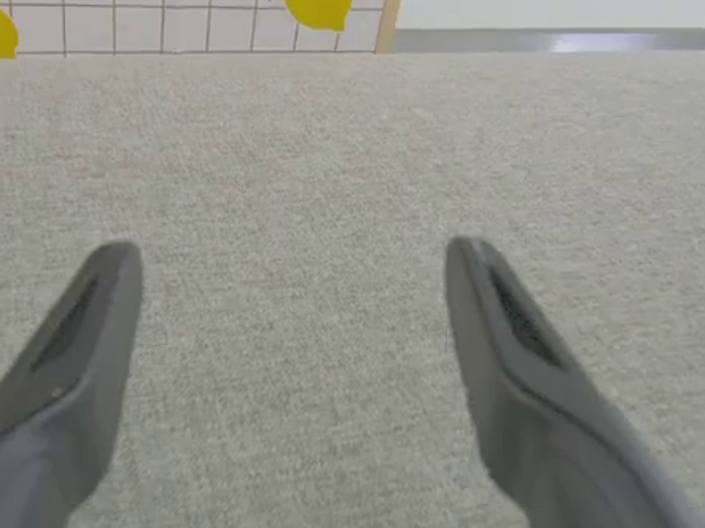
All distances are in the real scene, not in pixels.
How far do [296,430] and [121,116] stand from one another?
0.437ft

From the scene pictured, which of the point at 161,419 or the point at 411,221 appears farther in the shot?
the point at 411,221

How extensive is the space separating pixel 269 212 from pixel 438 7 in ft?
3.121

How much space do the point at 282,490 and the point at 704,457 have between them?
90mm

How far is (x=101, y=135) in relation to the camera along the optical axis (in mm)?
232

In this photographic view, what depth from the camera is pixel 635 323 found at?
0.203 m

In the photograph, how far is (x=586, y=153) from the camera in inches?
10.77

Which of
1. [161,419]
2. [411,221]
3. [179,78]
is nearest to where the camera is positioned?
[161,419]

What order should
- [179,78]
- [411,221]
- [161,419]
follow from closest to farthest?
[161,419]
[411,221]
[179,78]

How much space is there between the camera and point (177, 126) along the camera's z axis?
0.245 meters

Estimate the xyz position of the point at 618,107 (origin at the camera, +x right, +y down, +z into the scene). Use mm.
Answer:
(103, -62, 314)

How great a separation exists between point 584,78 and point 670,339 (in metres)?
0.166

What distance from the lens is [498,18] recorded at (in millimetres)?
1143

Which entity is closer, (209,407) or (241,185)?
(209,407)

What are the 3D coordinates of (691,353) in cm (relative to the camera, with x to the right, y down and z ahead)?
(8.1, 2.1, 19.8)

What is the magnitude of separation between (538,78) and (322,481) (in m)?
0.227

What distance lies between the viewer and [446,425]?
0.165 m

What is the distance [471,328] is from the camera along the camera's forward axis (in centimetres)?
10.6

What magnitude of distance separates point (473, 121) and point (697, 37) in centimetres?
118.9

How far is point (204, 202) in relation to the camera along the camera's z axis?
0.696 feet

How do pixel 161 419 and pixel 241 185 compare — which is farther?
pixel 241 185

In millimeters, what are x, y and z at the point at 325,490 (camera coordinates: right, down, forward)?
(-5, 42, 148)

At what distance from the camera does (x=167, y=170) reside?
0.726ft
